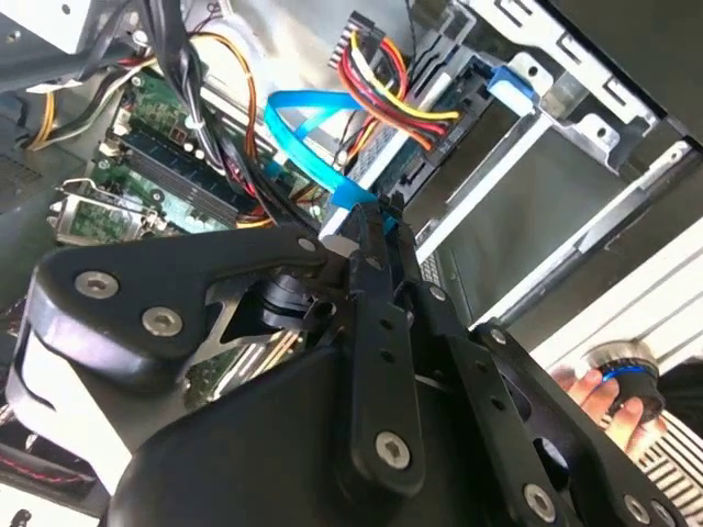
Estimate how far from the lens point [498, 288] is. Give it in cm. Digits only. 24.3
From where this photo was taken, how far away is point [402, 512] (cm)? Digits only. 6.2
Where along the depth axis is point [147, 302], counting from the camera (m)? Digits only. 0.071
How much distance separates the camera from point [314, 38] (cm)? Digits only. 29.1
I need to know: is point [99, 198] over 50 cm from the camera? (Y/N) N
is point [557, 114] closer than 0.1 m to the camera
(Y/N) N
